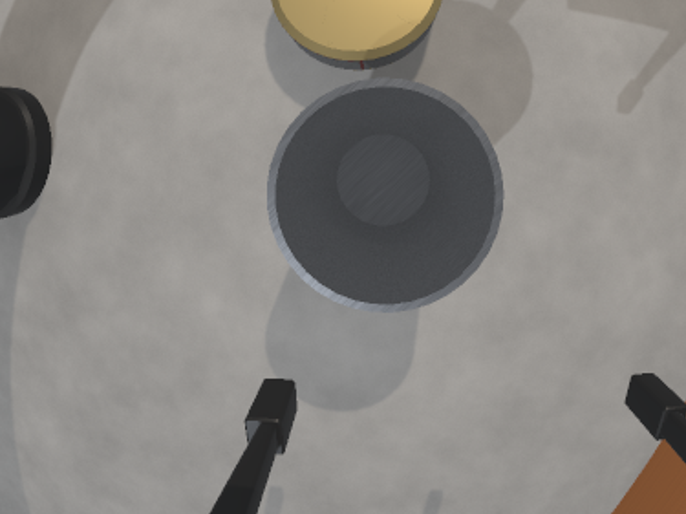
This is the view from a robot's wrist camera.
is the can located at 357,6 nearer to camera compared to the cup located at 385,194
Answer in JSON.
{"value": true}
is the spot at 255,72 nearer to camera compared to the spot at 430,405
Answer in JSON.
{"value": true}
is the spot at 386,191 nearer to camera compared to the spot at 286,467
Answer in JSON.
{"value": true}
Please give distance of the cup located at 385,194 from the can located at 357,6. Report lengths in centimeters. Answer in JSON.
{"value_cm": 10.0}
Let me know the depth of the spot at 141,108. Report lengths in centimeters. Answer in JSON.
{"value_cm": 25.0}
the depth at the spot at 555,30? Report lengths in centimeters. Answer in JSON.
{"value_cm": 22.2}
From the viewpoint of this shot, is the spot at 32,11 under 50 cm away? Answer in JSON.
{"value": true}
